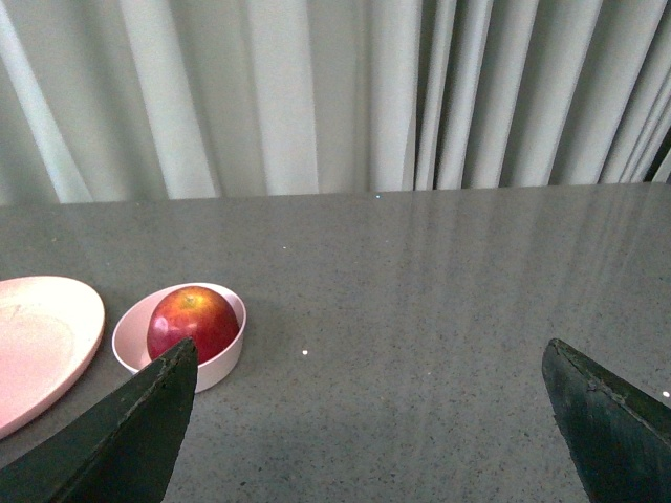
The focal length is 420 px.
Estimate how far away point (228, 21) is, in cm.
58.9
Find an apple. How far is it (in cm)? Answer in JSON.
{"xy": [192, 311], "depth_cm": 35.7}
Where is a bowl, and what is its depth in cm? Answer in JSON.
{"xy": [129, 337], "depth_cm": 38.6}
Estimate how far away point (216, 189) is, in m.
0.724
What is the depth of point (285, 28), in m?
0.572
